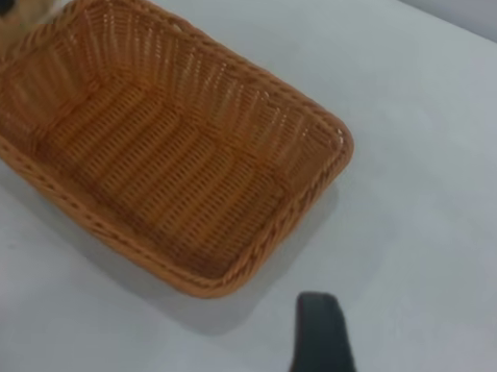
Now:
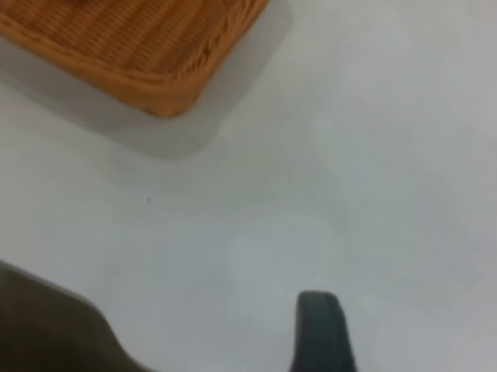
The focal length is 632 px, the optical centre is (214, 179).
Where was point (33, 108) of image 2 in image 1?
[86, 266]
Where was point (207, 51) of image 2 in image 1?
[253, 257]
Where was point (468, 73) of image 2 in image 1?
out of view
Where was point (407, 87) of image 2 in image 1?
[441, 283]
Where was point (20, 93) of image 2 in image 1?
[75, 248]
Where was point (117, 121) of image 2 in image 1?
[161, 287]
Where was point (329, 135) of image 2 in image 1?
[360, 326]
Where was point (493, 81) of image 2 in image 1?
out of view
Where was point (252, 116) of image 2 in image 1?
[288, 296]
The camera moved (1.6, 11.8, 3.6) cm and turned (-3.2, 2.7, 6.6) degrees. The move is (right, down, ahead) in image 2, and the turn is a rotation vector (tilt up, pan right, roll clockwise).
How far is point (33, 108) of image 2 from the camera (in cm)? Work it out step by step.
In image 1: (86, 266)
Lens distortion: small
With the camera's turn undone = (86, 266) rotated by (3.2, -2.7, -6.6) degrees = (65, 247)
Shift in y = 247 − 108 = 139 px
Pixels from centre = 247 − 179 = 68 px
Depth = (focal length × move down − pixels from centre × move ahead) ÷ shift = (632 × 11.8 − 68 × 3.6) ÷ 139 = (7457.6 − 244.8) ÷ 139 = 7212.8 ÷ 139 = 51.9 cm
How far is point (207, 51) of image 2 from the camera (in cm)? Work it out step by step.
In image 1: (253, 257)
Lens distortion: small
With the camera's turn undone = (253, 257) rotated by (3.2, -2.7, -6.6) degrees = (230, 218)
Shift in y = 218 − 51 = 167 px
Pixels from centre = 218 − 179 = 39 px
Depth = (focal length × move down − pixels from centre × move ahead) ÷ shift = (632 × 11.8 − 39 × 3.6) ÷ 167 = (7457.6 − 140.4) ÷ 167 = 7317.2 ÷ 167 = 43.8 cm
